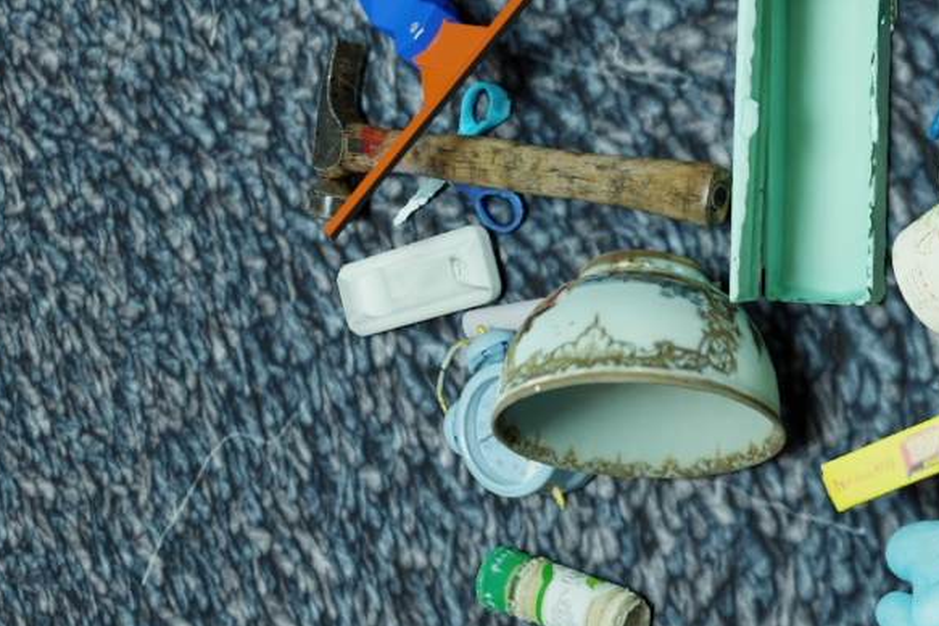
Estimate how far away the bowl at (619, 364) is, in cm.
79.9
